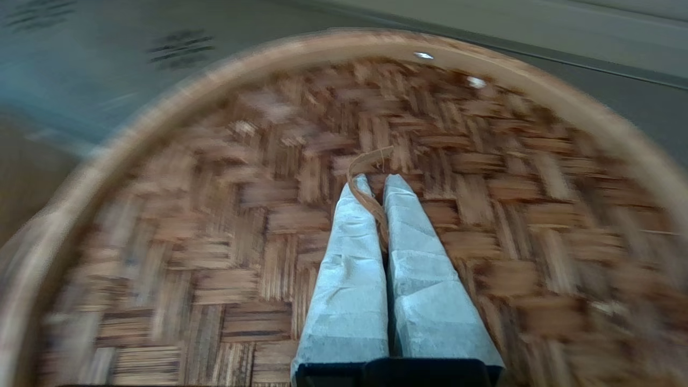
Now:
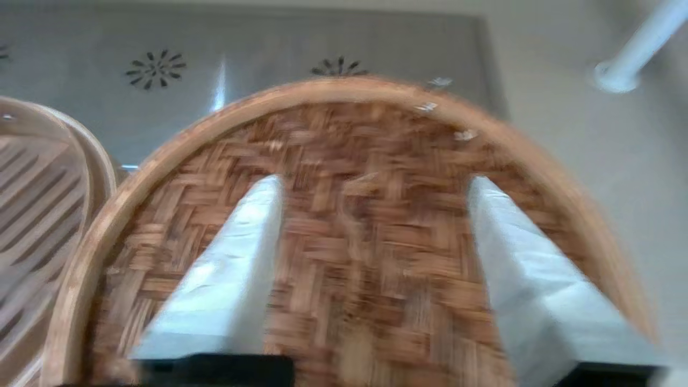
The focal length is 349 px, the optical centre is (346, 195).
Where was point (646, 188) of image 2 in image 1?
out of view
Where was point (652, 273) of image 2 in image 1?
out of view
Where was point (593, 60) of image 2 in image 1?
out of view
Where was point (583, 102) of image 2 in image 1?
out of view
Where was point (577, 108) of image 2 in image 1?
out of view
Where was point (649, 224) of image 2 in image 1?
out of view
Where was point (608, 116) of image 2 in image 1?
out of view
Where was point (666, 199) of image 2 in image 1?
out of view
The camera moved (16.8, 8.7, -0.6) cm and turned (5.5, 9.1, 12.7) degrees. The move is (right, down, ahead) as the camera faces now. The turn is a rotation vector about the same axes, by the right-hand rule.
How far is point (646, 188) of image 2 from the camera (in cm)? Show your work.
Same point in image 1: out of view, so can't triangulate
Estimated depth ≈ 39.0 cm
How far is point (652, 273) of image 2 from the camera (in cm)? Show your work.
Same point in image 1: out of view, so can't triangulate
Estimated depth ≈ 33.9 cm
